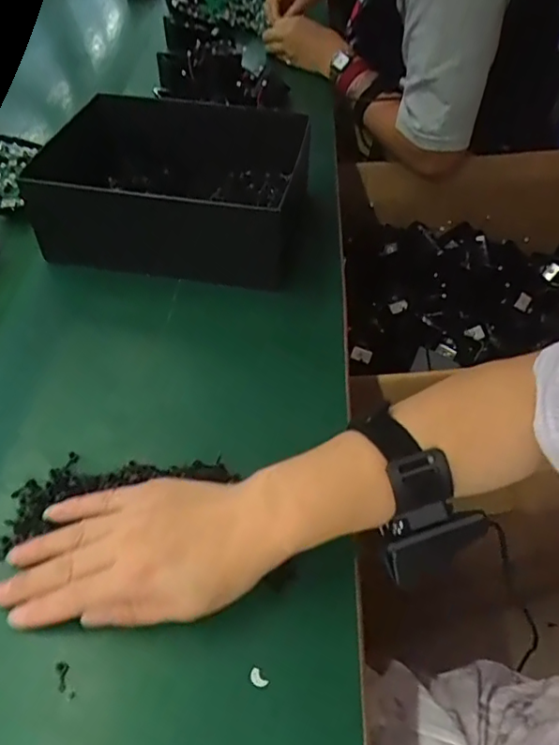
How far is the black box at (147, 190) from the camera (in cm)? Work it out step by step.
Edges: (19, 175), (302, 206)
Real span ≈ 28.5 cm
Span in the image = √((302 - 19)² + (206 - 175)²) = 285 px
Focal length ≈ 570 px
Depth = focal length × real span / span in the image = 570 × 28.5 / 285 = 57.0 cm
